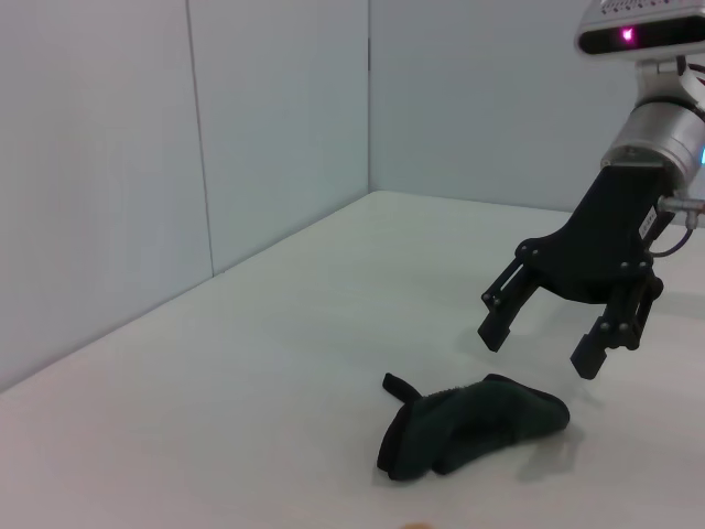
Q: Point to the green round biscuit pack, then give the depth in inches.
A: I can't see the green round biscuit pack here.
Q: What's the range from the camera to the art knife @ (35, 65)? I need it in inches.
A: I can't find the art knife in this picture.
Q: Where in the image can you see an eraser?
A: The camera can't see the eraser from here.
